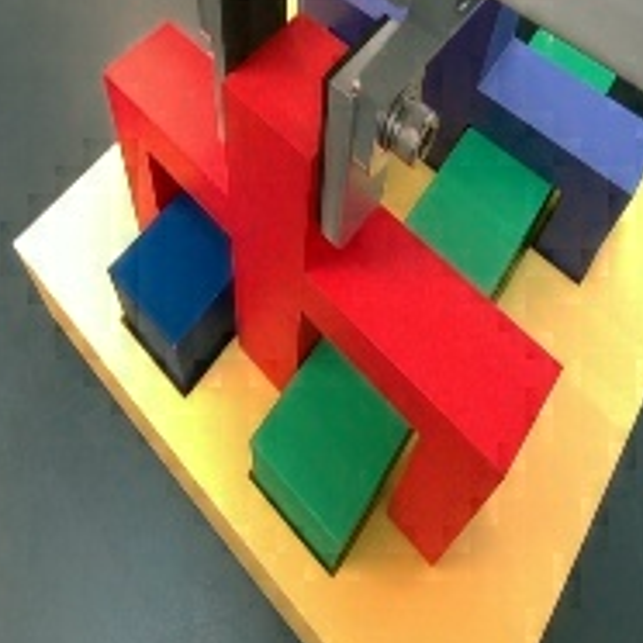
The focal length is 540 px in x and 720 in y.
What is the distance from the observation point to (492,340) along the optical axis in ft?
0.466

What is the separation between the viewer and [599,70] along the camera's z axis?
0.246 m

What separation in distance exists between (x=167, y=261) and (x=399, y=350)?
0.317 ft

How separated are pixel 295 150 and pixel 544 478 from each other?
13.8 cm

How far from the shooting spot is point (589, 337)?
0.743ft

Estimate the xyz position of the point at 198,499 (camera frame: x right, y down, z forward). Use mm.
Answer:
(-50, 54, 218)

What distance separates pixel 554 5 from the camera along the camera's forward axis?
64mm

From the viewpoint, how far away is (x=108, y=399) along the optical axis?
0.258 metres

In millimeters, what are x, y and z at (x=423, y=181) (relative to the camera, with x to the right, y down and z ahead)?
(46, -48, 250)

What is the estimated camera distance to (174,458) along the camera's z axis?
8.07 inches

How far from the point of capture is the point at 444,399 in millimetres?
135

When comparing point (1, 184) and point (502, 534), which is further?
point (1, 184)

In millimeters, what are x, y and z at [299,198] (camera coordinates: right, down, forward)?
(-6, -23, 131)

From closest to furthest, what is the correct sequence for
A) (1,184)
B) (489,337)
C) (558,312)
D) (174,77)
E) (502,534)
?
(489,337) → (174,77) → (502,534) → (558,312) → (1,184)

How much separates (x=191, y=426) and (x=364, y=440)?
6.7 centimetres

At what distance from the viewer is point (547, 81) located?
0.217 metres

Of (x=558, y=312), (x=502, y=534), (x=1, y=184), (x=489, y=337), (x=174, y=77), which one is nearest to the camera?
(x=489, y=337)

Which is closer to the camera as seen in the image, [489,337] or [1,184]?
[489,337]

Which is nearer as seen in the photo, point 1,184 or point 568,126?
point 568,126

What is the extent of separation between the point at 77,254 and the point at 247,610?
13.5cm

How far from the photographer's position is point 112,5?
36.1 centimetres

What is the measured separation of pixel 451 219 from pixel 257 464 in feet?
0.327

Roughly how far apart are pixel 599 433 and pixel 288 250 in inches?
5.38
